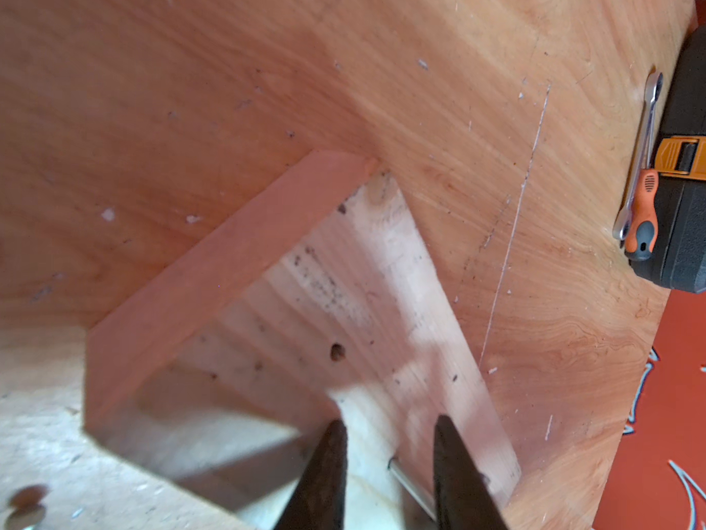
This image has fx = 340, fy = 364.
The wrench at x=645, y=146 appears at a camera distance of 28.4 centimeters.
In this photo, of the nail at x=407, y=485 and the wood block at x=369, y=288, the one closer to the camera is the wood block.
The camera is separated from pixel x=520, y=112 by 17.3 centimeters.
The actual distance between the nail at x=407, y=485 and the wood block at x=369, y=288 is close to 7.4 centimeters.
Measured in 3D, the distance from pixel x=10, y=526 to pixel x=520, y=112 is 23.4 centimeters.
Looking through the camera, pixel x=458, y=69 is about 14.1 centimeters away.
